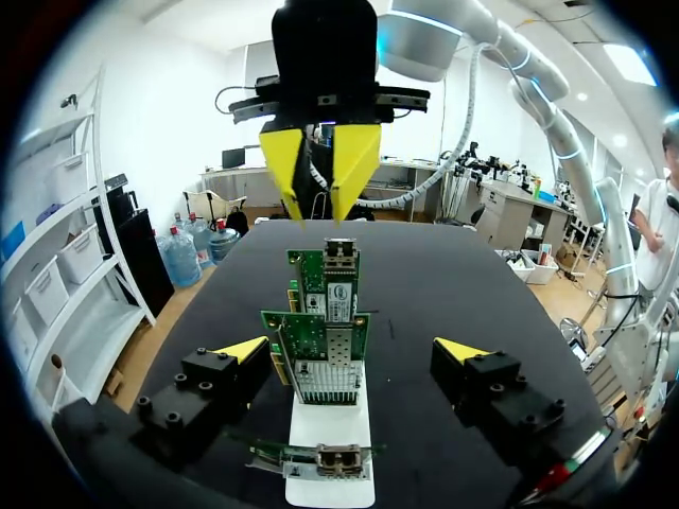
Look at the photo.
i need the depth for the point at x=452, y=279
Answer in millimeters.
About 415mm
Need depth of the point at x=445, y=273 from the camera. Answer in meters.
About 0.433m
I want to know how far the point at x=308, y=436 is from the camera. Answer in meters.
About 0.165m
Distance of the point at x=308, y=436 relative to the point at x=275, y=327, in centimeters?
About 13.7cm
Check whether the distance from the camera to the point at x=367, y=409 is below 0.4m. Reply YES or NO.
YES
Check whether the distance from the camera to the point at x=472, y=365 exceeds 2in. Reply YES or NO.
YES
